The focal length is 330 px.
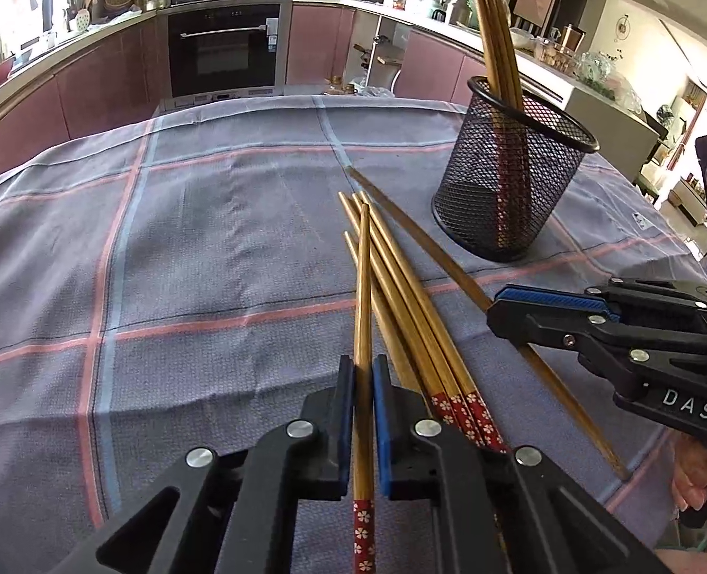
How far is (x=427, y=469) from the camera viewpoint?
67mm

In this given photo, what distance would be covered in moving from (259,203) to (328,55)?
232.8 centimetres

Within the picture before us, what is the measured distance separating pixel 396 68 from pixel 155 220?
63.27 inches

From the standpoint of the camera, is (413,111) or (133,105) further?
(133,105)

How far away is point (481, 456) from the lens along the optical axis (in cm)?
7.0

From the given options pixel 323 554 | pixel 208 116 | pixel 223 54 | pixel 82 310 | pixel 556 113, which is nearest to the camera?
pixel 323 554

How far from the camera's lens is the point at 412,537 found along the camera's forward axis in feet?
0.321

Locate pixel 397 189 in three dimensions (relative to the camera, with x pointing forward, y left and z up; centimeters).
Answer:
(23.2, -3.3, 7.2)

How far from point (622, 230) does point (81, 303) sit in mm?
467

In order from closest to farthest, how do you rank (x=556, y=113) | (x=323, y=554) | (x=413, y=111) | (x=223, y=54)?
(x=323, y=554), (x=556, y=113), (x=413, y=111), (x=223, y=54)

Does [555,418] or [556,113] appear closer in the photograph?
[555,418]

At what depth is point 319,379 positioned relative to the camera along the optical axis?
0.136 metres

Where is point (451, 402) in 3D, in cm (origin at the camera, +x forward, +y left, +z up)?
(13.2, -4.3, -5.0)

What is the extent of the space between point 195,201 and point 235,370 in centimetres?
12.2

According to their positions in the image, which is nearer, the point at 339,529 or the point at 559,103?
the point at 339,529

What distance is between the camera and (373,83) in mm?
1511

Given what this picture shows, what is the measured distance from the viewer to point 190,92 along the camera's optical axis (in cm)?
178.9

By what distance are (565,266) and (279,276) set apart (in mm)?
201

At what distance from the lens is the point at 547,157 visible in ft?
0.463

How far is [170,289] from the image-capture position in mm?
150

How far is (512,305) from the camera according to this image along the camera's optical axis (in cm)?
12.8

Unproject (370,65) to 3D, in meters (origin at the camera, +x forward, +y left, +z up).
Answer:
(1.463, -0.088, 1.188)

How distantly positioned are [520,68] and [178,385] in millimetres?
887
